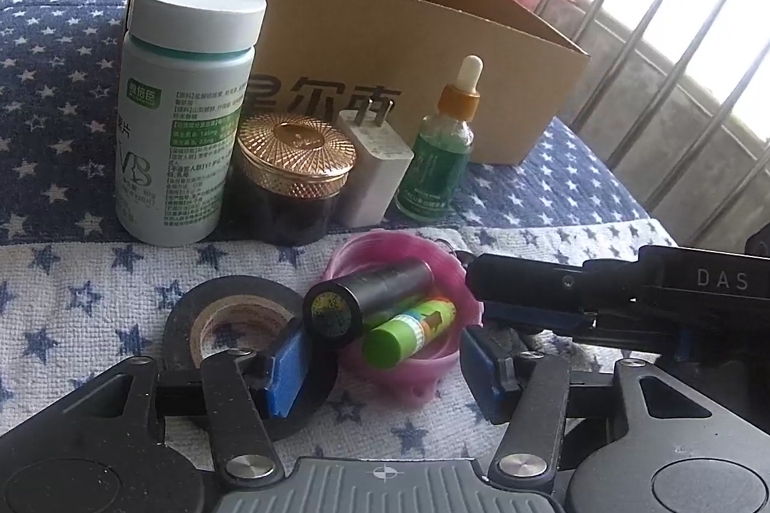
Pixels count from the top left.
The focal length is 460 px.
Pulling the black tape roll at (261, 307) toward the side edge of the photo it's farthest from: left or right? Right.
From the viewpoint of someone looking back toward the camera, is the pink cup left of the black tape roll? Yes.
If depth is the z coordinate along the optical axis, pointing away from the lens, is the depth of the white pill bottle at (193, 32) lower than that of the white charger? Yes.
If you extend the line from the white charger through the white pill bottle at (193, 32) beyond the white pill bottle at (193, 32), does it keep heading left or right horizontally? Left.
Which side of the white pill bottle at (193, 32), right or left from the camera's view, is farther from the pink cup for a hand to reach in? Left.
